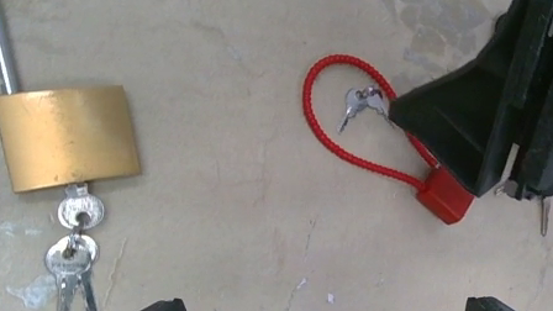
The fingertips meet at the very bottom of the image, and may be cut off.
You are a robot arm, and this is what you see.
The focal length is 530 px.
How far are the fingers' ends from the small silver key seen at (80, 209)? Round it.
17 cm

